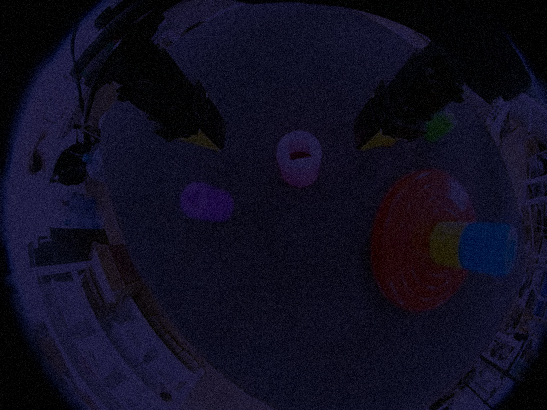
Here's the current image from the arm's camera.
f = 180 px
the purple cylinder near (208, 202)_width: 3.0 centimetres
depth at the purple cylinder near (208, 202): 14.0 centimetres
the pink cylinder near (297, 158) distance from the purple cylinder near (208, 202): 8.0 centimetres
